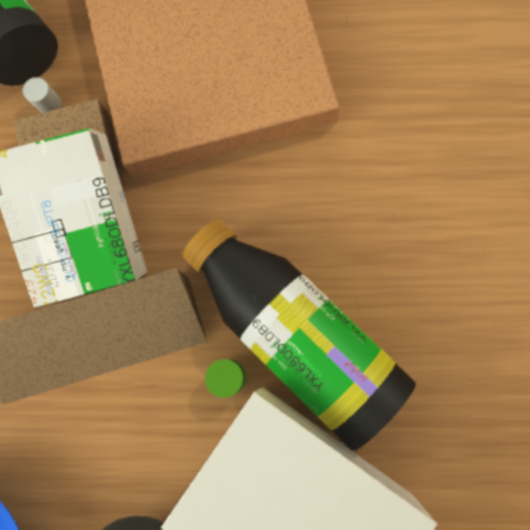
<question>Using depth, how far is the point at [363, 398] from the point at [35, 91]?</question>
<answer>roughly 0.27 m</answer>
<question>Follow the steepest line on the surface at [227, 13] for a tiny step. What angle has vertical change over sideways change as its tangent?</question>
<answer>roughly 0 degrees</answer>
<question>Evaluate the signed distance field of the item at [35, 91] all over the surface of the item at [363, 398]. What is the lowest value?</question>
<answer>roughly 0.14 m</answer>
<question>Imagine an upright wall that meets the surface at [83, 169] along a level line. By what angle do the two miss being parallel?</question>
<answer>roughly 72 degrees</answer>
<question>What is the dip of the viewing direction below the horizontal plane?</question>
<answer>roughly 79 degrees</answer>
